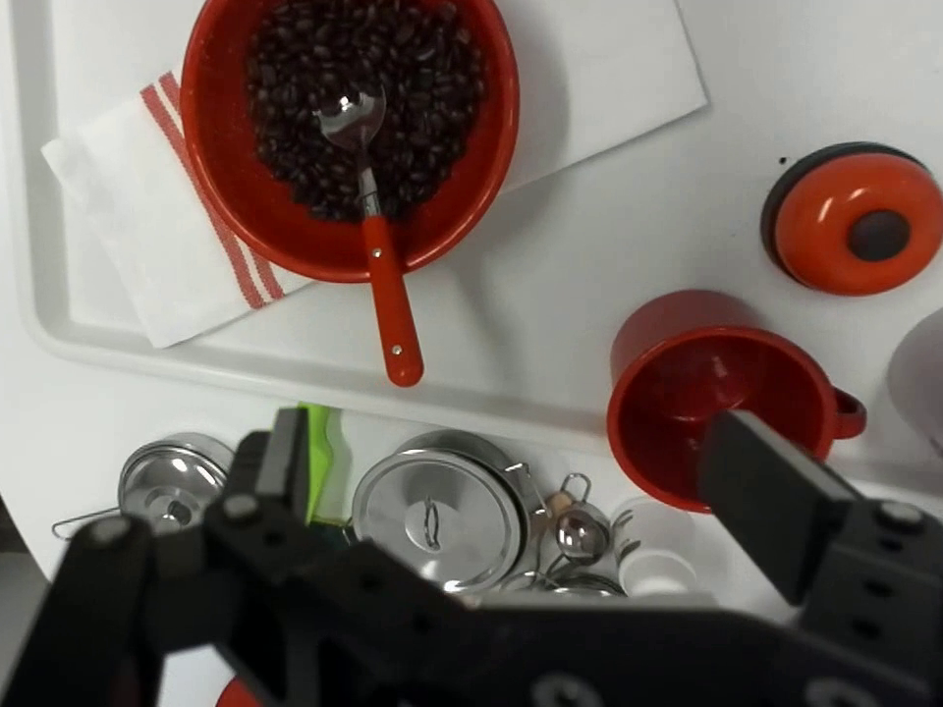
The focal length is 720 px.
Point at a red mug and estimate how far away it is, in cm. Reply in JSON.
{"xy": [699, 361], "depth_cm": 37.8}
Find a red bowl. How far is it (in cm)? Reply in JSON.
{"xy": [302, 244], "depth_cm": 37.2}
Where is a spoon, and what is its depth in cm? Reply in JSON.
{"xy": [350, 124], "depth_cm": 37.1}
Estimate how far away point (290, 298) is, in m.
0.434
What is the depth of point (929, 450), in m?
0.369
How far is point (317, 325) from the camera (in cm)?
43.6
